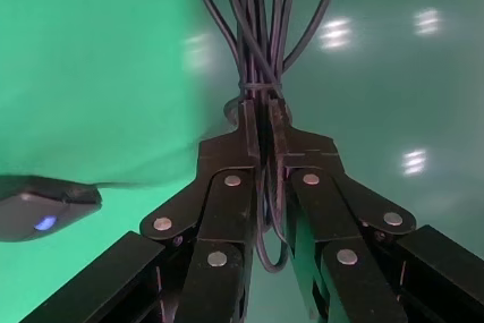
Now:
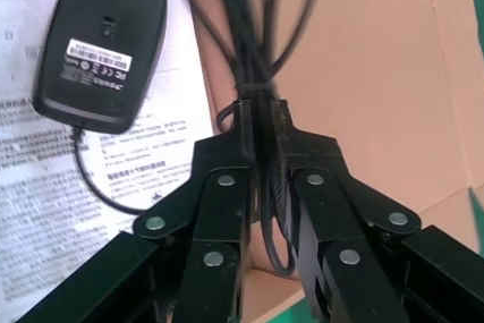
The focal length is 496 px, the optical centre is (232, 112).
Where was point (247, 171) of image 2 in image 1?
on the gripper
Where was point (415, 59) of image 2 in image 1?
out of view
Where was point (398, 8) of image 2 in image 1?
out of view
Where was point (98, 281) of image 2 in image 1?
on the gripper
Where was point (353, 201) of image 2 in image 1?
on the gripper
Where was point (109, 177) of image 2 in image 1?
out of view
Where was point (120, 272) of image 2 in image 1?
on the gripper
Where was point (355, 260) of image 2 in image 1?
on the gripper
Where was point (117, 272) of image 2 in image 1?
on the gripper
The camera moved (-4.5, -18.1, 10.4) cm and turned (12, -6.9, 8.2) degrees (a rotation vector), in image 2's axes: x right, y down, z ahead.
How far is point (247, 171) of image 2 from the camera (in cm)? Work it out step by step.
Same point in image 1: it moves with the camera, so can't triangulate
Estimated depth ≈ 11.9 cm
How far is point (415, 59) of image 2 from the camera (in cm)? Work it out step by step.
Same point in image 1: out of view, so can't triangulate
Estimated depth ≈ 37.1 cm
